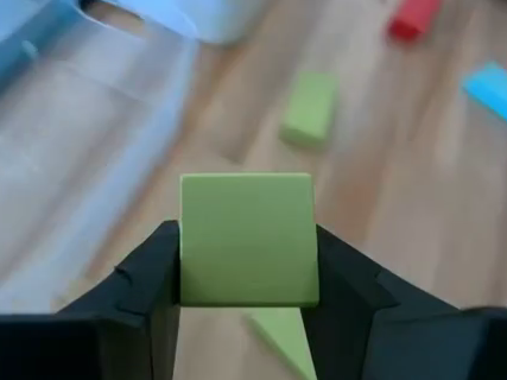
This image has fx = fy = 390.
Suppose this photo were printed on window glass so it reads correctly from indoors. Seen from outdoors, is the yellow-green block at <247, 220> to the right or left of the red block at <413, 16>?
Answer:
right
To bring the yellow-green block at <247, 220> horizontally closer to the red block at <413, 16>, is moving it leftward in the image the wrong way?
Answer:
yes
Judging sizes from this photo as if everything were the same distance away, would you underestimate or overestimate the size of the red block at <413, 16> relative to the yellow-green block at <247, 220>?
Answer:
underestimate
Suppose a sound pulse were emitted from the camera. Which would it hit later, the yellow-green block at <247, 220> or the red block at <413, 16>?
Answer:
the red block
